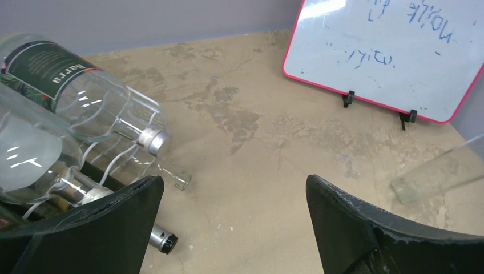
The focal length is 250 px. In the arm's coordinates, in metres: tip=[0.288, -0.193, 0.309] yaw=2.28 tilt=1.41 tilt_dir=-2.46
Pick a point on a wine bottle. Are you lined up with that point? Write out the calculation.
Wine bottle: at (68, 85)
Where the gripper would land if lowered vertically: (211, 253)
Offset right in the image ~ -0.184 m
Offset up in the image ~ 0.145 m
Image right, in the arm's axes = (cos(yaw), sin(yaw)) = (cos(2.28), sin(2.28)) = (-0.651, 0.759)
Image up, in the arm's axes = (-sin(yaw), cos(yaw)) = (-0.759, -0.651)
Move = offset right * image right + offset up * image up = -0.184 * (-0.651, 0.759) + 0.145 * (-0.759, -0.651) = (0.010, -0.234) m
Target = tip + move = (0.288, -0.193) + (0.010, -0.234) = (0.298, -0.427) m
Distance to move = sqrt(0.010**2 + (-0.234)**2) = 0.234 m
Lined up (within 0.02 m)? 0.234 >= 0.02, so no
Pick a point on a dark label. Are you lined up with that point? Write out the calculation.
Dark label: at (41, 67)
Where the gripper would land if lowered vertically: (211, 253)
Offset right in the image ~ -0.218 m
Offset up in the image ~ 0.163 m
Image right, in the arm's axes = (cos(yaw), sin(yaw)) = (cos(2.28), sin(2.28)) = (-0.651, 0.759)
Image up, in the arm's axes = (-sin(yaw), cos(yaw)) = (-0.759, -0.651)
Move = offset right * image right + offset up * image up = -0.218 * (-0.651, 0.759) + 0.163 * (-0.759, -0.651) = (0.018, -0.272) m
Target = tip + move = (0.288, -0.193) + (0.018, -0.272) = (0.306, -0.465) m
Distance to move = sqrt(0.018**2 + (-0.272)**2) = 0.273 m
Lined up (within 0.02 m)? 0.273 >= 0.02, so no
